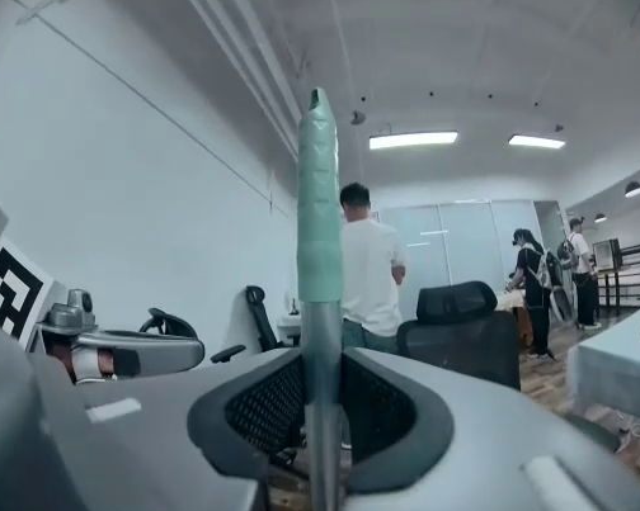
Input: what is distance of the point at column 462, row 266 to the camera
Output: The z-distance from the camera to the point at column 462, row 266 is 9.7 ft.
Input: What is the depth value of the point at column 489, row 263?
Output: The depth of the point at column 489, row 263 is 9.3 ft.
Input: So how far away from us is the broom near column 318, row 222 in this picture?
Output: The camera is separated from the broom near column 318, row 222 by 0.3 ft.
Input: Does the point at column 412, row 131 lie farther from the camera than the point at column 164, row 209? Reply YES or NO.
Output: YES
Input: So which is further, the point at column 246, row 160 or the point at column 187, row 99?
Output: Comparing the point at column 187, row 99 and the point at column 246, row 160, the more distant object is the point at column 246, row 160.
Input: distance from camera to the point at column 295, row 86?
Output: The camera sees the point at column 295, row 86 at a depth of 5.8 ft.
